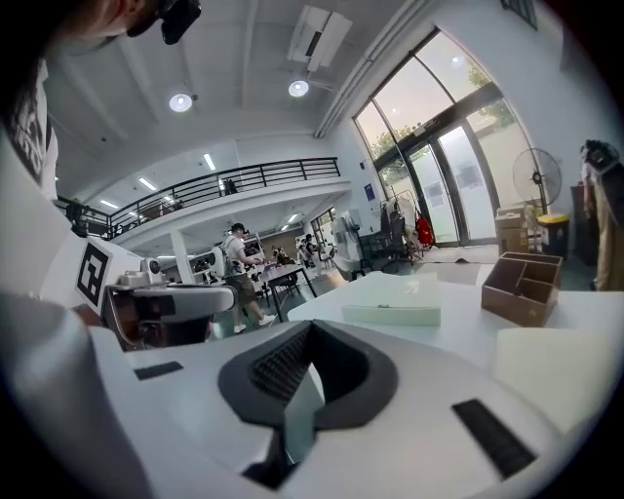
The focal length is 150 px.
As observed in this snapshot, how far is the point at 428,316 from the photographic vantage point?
1.007 ft

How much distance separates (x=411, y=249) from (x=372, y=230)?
1.477 m

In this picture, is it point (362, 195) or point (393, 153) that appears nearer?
point (393, 153)

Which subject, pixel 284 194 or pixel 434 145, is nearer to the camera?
pixel 434 145

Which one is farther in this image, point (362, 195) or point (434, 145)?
point (362, 195)

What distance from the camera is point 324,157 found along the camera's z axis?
15.313 ft

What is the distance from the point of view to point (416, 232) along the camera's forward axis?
2.828m

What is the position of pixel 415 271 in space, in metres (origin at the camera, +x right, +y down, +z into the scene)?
(1.840, 0.468, 2.249)

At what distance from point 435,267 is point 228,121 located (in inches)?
257.62

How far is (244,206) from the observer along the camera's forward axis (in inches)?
135.35

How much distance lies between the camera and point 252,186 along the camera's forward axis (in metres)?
3.853

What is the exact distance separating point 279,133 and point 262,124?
2.083 ft

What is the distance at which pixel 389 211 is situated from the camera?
326.3 centimetres

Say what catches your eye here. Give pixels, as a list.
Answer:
- box (524, 286)
- slab (394, 297)

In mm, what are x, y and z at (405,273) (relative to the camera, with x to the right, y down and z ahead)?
(1674, 509, 2342)

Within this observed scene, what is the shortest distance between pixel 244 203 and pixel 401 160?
160.20 inches

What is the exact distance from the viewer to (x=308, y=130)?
4459mm

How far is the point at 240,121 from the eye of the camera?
3.577m
